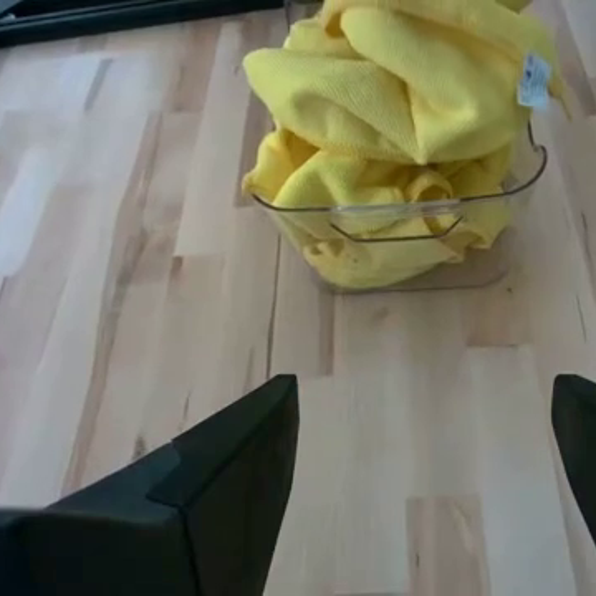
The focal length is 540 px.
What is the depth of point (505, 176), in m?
0.323
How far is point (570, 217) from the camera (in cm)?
39.3
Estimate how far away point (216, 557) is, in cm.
6.6
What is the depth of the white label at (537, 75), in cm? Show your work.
Actual size: about 2.6 cm
Edge pixels: (531, 106), (542, 56)
Size in pixels = sqrt((542 - 531)^2 + (106 - 56)^2) = 51 px
Distance = focal length * actual size / size in pixels = 540 * 2.6 / 51 = 27.5 cm
